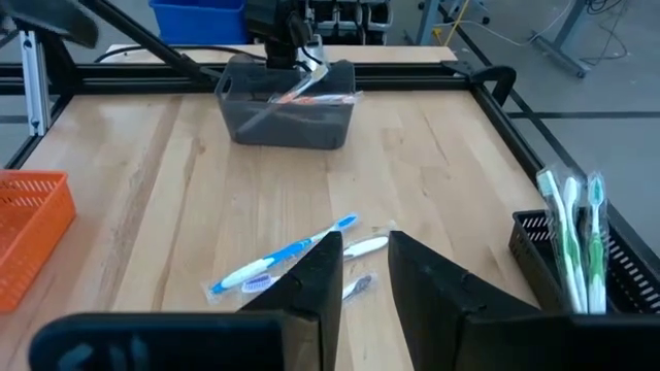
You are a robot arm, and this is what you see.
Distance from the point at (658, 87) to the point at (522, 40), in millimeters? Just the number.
1039

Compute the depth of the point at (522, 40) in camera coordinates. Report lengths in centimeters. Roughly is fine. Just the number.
292

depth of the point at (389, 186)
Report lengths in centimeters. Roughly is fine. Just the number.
47

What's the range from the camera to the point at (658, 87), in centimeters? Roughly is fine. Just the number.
247

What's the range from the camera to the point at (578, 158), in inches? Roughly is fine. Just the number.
73

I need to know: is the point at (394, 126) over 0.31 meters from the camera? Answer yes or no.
yes

